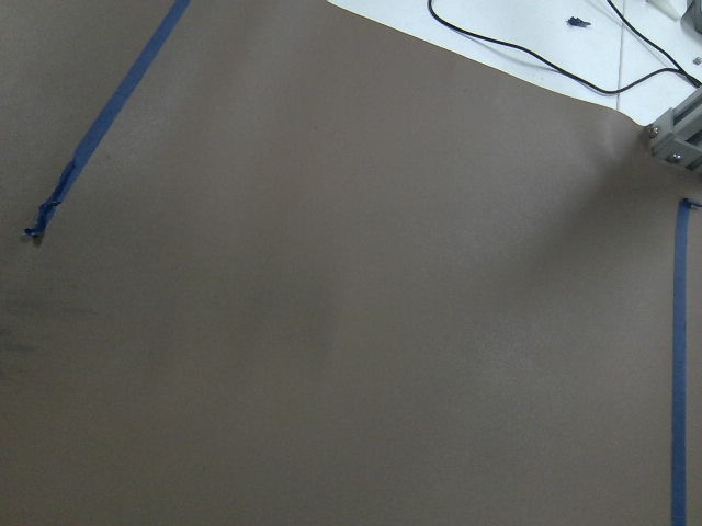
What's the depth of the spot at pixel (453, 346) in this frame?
302 mm.
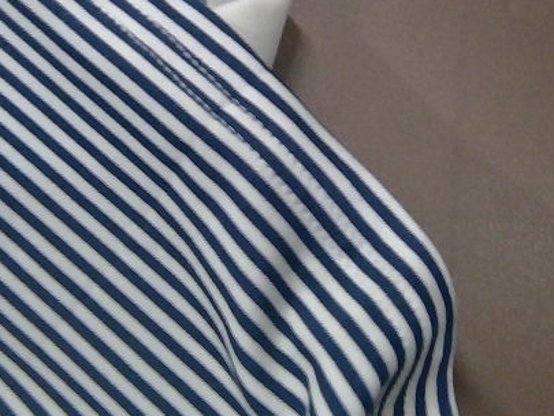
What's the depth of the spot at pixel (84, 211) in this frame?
170 mm.
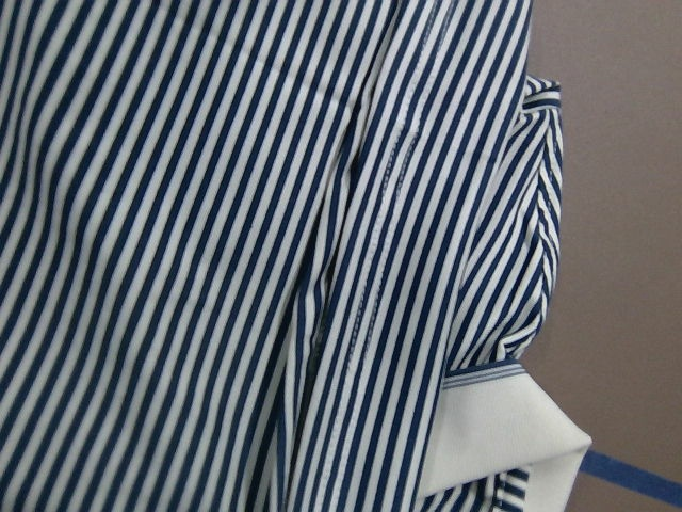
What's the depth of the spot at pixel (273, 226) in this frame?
180 mm.
